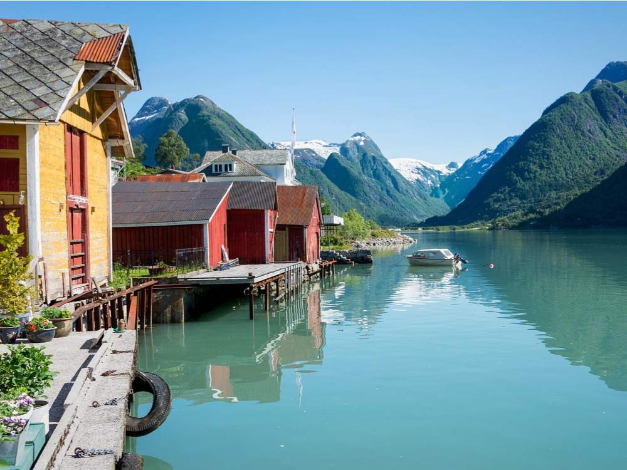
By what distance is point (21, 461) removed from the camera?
5.93 metres

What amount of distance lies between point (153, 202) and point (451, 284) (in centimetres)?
2121

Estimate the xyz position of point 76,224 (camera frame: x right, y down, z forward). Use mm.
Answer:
(-7854, -342, 19375)

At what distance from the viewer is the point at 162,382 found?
12.2 meters

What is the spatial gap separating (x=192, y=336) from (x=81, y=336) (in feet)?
31.9

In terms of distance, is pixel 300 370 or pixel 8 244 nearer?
pixel 8 244

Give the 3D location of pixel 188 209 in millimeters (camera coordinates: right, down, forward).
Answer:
(-6850, -1391, 32062)

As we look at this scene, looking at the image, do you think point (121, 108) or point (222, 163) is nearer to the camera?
point (121, 108)

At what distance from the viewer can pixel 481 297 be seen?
33.6 meters

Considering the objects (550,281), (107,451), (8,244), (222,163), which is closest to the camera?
(107,451)

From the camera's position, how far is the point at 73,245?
63.0 ft

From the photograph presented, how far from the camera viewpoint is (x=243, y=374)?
17.4 m

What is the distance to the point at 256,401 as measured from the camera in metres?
14.7

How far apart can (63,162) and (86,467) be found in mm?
13186

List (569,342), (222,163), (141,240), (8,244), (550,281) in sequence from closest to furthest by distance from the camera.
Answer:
(8,244)
(569,342)
(141,240)
(550,281)
(222,163)

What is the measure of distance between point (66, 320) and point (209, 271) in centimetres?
1725

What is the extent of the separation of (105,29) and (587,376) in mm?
17937

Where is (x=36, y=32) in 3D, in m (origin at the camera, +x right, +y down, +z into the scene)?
(-8.44, -6.17, 17.86)

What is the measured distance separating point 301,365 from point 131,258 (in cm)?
1622

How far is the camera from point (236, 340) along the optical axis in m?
22.5

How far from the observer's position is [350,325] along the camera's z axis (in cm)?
2564

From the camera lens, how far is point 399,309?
30.2 m

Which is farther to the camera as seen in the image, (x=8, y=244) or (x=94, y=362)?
(x=8, y=244)
